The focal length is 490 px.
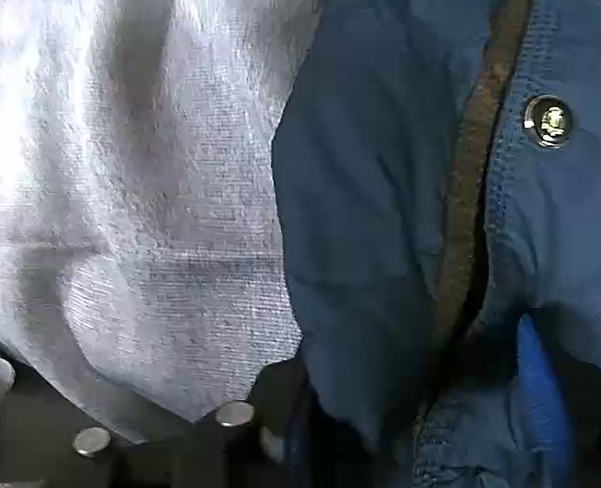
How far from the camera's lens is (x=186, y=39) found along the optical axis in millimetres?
146

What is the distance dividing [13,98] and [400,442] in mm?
176

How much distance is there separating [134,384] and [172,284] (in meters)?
0.05

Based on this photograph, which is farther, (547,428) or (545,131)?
(545,131)

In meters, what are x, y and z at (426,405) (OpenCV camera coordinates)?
(0.028, 0.039, 0.109)

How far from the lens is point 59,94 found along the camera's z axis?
0.15 metres

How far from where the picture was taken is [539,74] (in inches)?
4.36

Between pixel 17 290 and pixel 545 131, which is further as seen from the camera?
pixel 17 290

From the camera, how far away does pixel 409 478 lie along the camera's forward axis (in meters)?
0.11

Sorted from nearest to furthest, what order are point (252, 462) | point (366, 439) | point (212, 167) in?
point (252, 462)
point (366, 439)
point (212, 167)

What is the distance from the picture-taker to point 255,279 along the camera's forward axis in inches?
5.58

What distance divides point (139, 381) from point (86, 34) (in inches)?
4.72

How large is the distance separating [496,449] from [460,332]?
3.1 cm

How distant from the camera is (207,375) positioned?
15.1 cm

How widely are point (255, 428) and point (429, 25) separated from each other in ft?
0.35

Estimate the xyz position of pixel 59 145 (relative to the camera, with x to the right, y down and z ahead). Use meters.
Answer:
(-0.085, -0.031, 0.152)

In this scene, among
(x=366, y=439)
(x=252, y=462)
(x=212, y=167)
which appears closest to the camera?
(x=252, y=462)

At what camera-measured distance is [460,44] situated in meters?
0.12

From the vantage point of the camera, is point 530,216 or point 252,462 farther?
point 530,216

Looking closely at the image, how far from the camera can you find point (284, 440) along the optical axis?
7.7 centimetres

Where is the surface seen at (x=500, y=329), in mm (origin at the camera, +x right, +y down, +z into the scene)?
(46, 21, 106)

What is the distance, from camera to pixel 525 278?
0.11 meters

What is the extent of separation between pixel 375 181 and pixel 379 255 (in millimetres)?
17
